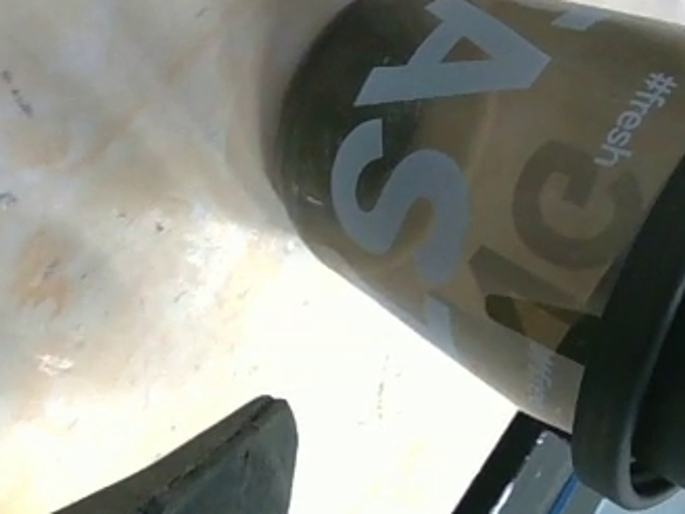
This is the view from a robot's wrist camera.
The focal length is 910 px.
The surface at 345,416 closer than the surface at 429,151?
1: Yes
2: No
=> 2
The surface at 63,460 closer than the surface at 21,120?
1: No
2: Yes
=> 1
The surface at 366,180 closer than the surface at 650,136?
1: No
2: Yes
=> 1
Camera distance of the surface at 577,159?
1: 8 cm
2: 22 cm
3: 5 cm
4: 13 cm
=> 4
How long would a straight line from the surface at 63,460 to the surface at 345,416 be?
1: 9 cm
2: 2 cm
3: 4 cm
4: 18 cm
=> 1
